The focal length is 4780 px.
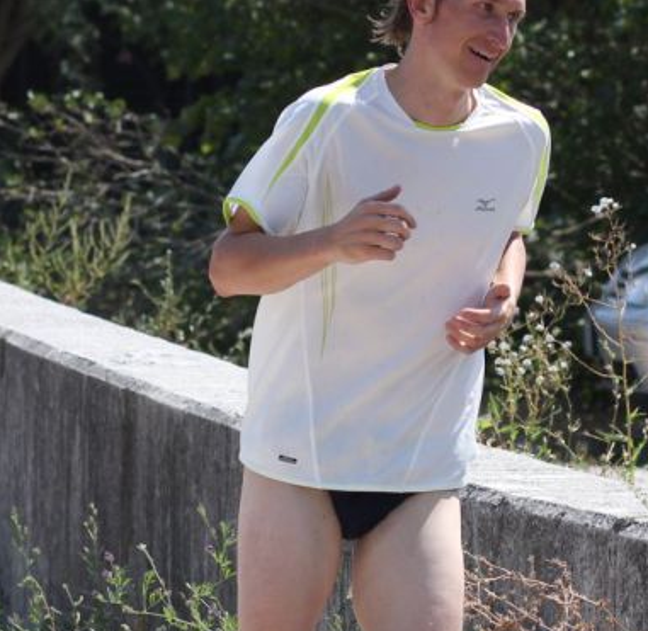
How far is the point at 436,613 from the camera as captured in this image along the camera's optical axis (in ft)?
26.5

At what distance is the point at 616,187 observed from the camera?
92.8 ft

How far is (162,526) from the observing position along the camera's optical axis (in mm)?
11915

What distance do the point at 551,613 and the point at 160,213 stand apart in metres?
20.0

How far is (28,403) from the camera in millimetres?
13603

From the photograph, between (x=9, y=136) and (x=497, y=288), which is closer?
(x=497, y=288)

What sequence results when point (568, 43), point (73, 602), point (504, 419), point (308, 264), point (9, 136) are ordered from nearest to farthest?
point (308, 264), point (73, 602), point (504, 419), point (568, 43), point (9, 136)

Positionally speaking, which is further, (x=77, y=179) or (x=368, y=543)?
(x=77, y=179)

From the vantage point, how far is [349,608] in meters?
10.3

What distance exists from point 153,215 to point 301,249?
21349mm

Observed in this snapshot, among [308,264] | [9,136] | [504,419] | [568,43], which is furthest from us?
[9,136]

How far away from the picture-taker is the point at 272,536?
8186 millimetres

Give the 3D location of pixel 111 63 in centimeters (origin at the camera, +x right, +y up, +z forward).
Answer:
(-183, 216, 4114)

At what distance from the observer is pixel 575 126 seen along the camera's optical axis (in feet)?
91.1

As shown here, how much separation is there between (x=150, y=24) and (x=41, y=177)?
8.24ft

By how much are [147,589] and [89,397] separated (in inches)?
61.9

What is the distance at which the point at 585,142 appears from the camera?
27.8m

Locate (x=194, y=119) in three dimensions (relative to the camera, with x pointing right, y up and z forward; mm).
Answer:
(-850, 1287, 31464)

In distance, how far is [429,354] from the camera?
8.21 metres

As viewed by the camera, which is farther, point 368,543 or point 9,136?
point 9,136

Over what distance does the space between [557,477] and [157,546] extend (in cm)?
227

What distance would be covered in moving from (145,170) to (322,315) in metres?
21.1

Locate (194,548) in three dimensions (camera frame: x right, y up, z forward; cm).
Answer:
(-31, -56, 1152)
